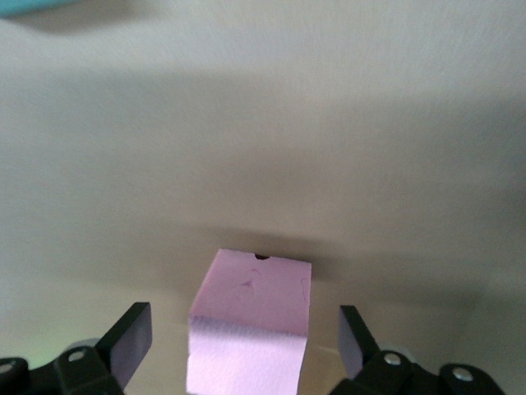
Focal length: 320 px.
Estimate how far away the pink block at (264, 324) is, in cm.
15.6
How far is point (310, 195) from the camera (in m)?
0.183
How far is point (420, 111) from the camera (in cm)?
15.7
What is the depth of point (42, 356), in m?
0.282
